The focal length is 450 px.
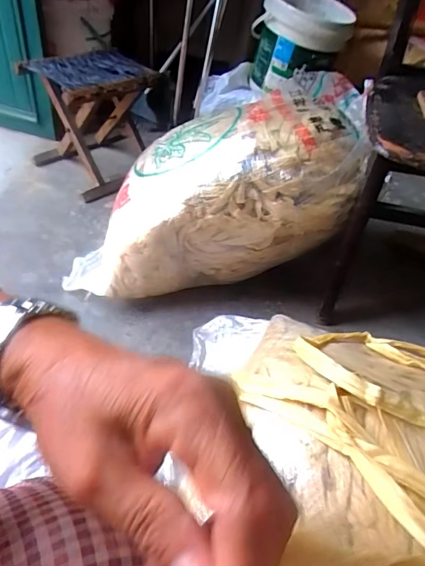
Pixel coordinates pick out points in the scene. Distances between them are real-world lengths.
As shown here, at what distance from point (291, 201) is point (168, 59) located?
105.7 cm

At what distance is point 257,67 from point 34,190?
2.598 ft

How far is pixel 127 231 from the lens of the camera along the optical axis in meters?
0.987

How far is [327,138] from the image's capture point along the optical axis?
799 mm

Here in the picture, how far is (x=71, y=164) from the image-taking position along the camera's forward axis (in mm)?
1342

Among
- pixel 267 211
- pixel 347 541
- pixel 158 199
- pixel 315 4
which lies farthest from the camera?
pixel 315 4

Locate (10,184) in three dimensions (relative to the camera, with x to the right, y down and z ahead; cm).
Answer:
(-56.1, -27.4, 124.1)

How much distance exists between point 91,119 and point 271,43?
0.613 m

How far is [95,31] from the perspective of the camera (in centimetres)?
141.6

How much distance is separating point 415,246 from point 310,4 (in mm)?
1014

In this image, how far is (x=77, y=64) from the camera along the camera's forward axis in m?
1.235

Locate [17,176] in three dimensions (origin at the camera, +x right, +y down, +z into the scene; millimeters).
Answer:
(-549, -300, 1258)

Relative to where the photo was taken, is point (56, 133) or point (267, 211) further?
point (56, 133)

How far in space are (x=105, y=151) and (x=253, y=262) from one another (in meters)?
0.802

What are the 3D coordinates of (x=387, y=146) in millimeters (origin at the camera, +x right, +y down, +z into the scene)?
(265, -208, 676)

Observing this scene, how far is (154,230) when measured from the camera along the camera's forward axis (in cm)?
83.4

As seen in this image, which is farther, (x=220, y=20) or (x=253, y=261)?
(x=220, y=20)

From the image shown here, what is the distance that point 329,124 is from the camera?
81.5cm

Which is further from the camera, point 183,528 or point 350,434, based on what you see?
point 350,434

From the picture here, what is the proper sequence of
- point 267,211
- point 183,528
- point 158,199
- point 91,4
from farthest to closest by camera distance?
point 91,4
point 158,199
point 267,211
point 183,528

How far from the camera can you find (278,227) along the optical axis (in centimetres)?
82.1

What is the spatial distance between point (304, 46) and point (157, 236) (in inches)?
35.66

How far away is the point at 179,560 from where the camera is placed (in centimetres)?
14.2
